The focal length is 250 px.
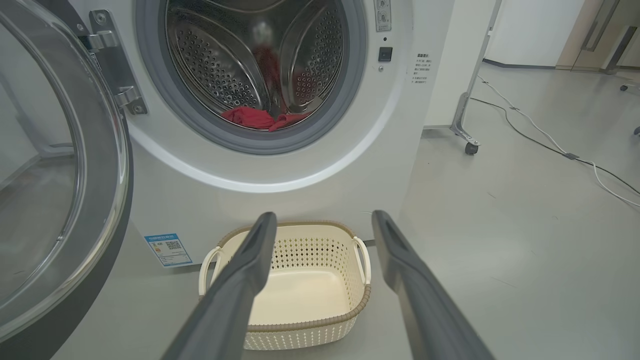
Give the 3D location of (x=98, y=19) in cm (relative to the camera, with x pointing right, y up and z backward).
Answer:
(-25.3, 19.5, -26.3)

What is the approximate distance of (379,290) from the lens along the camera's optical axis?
56.2cm

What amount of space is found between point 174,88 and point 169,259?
1.142 feet

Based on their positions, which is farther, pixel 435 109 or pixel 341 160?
pixel 435 109

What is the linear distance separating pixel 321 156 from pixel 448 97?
0.865 m

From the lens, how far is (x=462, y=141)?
1.191 metres

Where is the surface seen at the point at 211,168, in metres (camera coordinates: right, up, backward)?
(-0.197, 0.039, -0.441)

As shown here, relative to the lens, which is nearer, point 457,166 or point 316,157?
point 316,157

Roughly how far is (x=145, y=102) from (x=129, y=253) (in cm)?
36.1

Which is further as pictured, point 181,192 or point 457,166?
point 457,166

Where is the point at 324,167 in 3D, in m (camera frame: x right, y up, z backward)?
(0.009, 0.044, -0.483)

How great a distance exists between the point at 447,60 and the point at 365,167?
30.20 inches

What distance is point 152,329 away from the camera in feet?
1.402

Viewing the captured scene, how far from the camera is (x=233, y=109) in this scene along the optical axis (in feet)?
1.346

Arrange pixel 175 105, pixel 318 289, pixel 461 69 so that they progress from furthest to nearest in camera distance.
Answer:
pixel 461 69, pixel 318 289, pixel 175 105

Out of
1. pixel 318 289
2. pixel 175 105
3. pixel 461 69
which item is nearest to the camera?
pixel 175 105

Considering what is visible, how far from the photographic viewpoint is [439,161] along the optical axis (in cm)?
102.1

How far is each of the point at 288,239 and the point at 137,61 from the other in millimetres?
397

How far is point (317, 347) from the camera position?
453 millimetres

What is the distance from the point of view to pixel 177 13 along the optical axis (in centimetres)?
33.4

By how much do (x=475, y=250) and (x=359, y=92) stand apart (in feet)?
1.826

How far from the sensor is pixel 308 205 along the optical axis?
20.74 inches

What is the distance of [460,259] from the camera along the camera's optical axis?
64.3 centimetres
